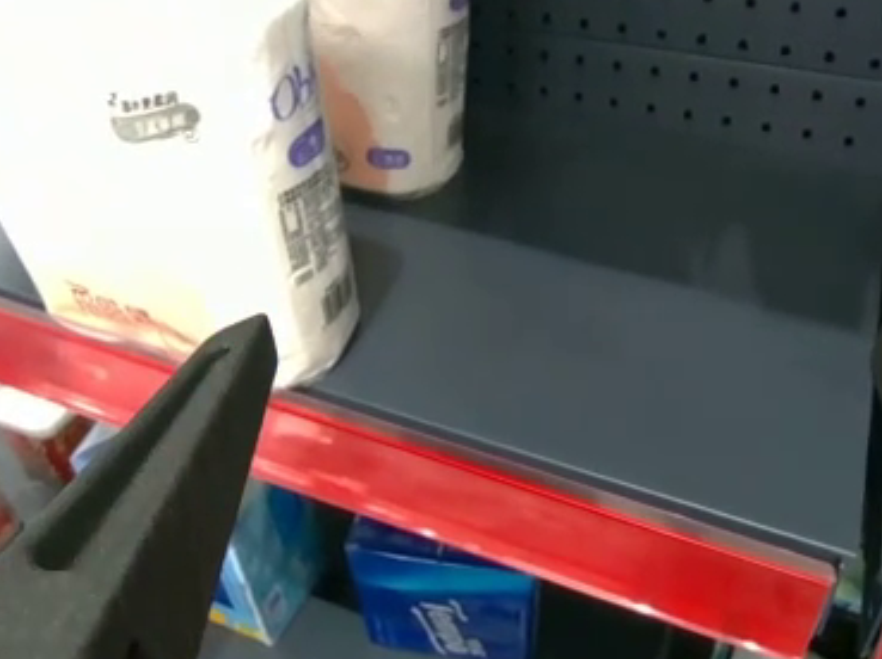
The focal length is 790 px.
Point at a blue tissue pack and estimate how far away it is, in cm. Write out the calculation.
Location: (450, 607)
Opposite edges: (351, 575), (531, 632)
Span in the image = sqrt((531 - 351)**2 + (632 - 575)**2) = 189 px
Real span ~ 13.8 cm
Distance from the camera = focal length * real span / span in the image = 790 * 13.8 / 189 = 57.7 cm
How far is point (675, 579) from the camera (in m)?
0.295
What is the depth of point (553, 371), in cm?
33.9
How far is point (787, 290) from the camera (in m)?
0.378
